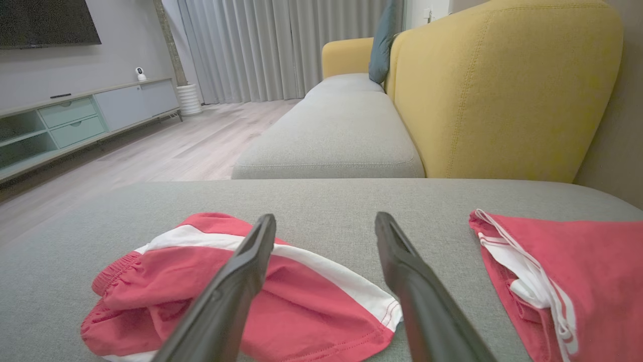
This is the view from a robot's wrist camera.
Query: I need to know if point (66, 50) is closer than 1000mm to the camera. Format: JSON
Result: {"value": false}
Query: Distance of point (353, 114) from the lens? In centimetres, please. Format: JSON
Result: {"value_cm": 100.1}
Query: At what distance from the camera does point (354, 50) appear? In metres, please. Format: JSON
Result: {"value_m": 2.492}
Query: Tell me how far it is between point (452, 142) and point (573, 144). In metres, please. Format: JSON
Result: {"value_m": 0.240}
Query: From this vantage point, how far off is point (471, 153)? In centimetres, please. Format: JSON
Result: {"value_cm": 54.3}
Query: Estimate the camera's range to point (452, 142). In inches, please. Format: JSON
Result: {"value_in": 22.0}
